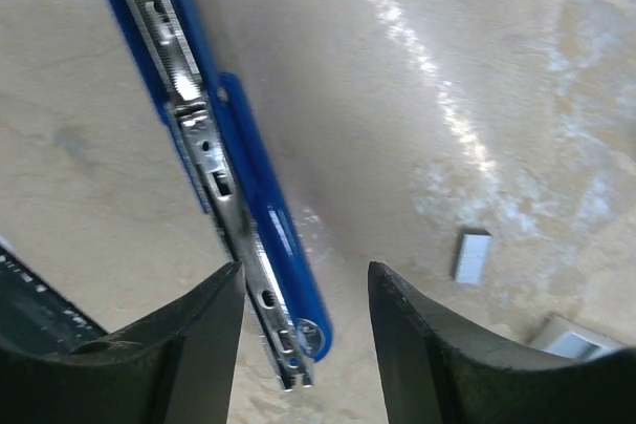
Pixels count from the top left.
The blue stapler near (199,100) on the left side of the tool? yep
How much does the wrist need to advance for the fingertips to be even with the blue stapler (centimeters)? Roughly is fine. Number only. 5
